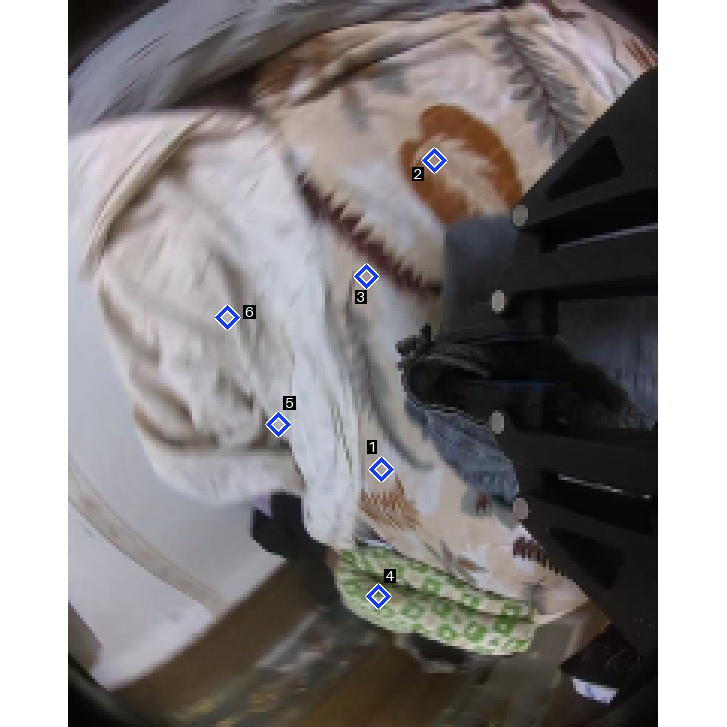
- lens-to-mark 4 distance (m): 0.42
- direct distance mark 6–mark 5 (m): 0.19
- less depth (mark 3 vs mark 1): mark 3
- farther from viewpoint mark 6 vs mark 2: mark 6
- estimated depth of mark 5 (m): 0.42
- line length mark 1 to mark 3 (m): 0.29
